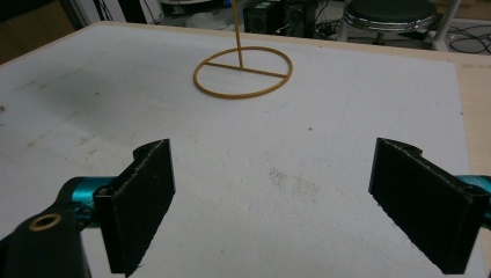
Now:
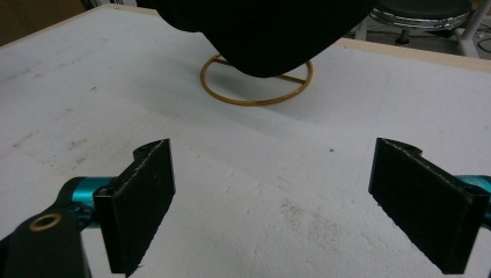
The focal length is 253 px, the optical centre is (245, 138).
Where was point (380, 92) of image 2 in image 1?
[350, 81]
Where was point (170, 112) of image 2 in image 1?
[169, 109]
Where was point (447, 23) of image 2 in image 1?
[416, 25]
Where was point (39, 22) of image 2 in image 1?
[31, 43]
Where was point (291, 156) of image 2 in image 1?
[276, 136]
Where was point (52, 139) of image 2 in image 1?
[64, 137]
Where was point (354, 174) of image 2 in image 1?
[329, 145]
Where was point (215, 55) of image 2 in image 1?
[206, 58]
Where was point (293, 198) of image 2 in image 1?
[279, 167]
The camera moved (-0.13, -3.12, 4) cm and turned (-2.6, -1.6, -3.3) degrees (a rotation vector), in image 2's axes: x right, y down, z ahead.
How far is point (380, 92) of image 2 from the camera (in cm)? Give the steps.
Same point in image 1: (350, 81)
Lens distortion: small
Corrected for the turn = (350, 81) rotated by (2.6, 1.6, 3.3) degrees = (363, 75)
Parallax in x = 363 - 380 = -17 px
Pixels from centre = 363 - 245 = 118 px
Depth = (focal length * move right - pixels from centre * move ahead) / parallax = (253 * (-0.13) - 118 * 4) / (-17) = (-32.89 - 472) / (-17) = -504.89 / (-17) = 29.7 cm
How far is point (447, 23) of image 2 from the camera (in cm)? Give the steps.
Same point in image 1: (416, 25)
Lens distortion: small
Corrected for the turn = (416, 25) rotated by (2.6, 1.6, 3.3) degrees = (437, 19)
Parallax in x = 437 - 447 = -10 px
Pixels from centre = 437 - 245 = 192 px
Depth = (focal length * move right - pixels from centre * move ahead) / parallax = (253 * (-0.13) - 192 * 4) / (-10) = (-32.89 - 768) / (-10) = -800.89 / (-10) = 80.1 cm
